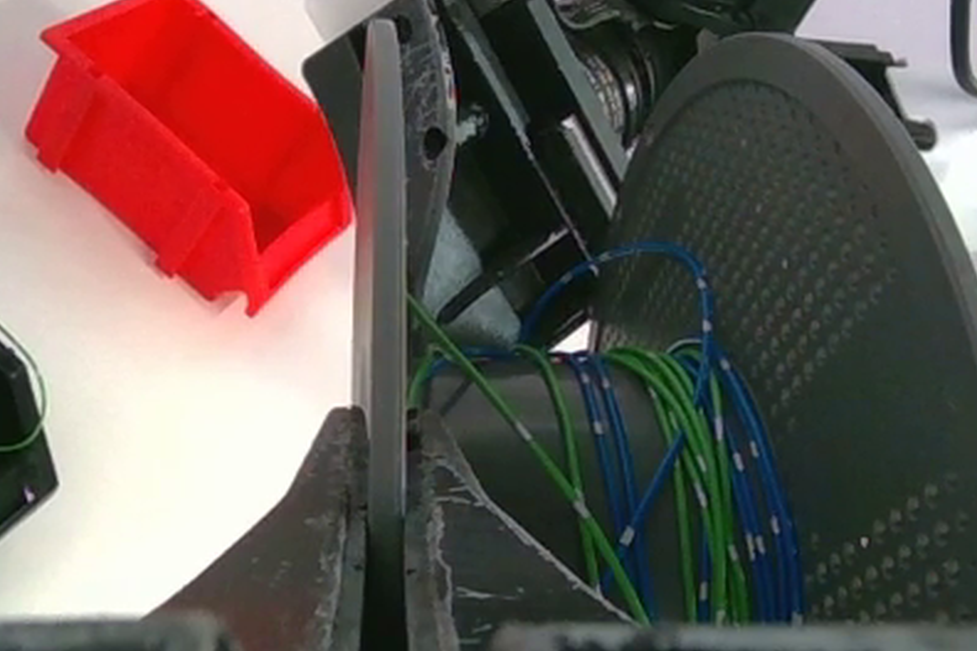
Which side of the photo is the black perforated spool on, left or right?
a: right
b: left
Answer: a
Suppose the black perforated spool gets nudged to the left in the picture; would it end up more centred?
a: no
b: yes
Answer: b
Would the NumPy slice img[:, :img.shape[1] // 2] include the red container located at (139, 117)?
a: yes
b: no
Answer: a
